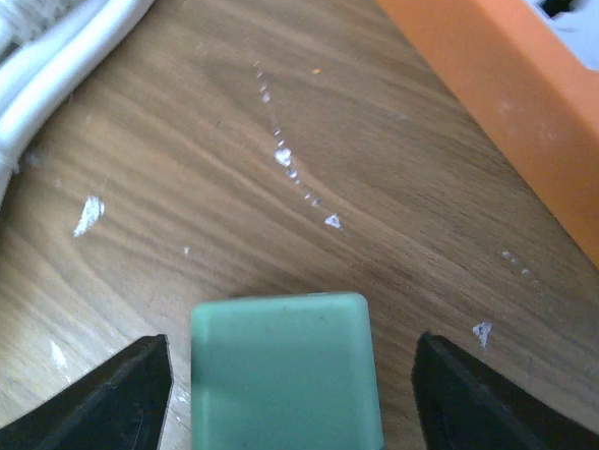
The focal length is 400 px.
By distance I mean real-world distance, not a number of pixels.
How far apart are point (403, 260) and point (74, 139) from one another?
104 millimetres

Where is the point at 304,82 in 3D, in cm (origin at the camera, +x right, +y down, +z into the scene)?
(0.1, -4.2, 11.8)

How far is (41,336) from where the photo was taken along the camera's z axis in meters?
0.11

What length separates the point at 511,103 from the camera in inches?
3.75

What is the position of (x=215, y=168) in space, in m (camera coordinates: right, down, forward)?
(-0.025, -0.017, 0.116)

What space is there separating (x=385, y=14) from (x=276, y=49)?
1.36 inches

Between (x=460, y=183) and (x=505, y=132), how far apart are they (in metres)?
0.02

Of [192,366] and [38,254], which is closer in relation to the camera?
[192,366]

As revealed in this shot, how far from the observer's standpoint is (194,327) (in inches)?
3.45

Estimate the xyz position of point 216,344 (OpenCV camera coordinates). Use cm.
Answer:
(-1.8, 2.6, 8.5)

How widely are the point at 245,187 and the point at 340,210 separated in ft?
0.09

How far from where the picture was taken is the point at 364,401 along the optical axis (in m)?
0.08

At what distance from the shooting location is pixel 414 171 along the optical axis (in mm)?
113

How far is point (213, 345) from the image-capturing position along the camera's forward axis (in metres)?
0.09

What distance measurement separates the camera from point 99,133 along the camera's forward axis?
12.0cm

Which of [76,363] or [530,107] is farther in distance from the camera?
[76,363]

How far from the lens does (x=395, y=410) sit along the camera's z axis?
10.6 cm

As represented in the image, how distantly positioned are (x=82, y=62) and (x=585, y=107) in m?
0.12

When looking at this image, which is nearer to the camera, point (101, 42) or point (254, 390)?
point (254, 390)

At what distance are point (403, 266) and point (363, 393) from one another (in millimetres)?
40

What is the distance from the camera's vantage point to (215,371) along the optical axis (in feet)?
0.28
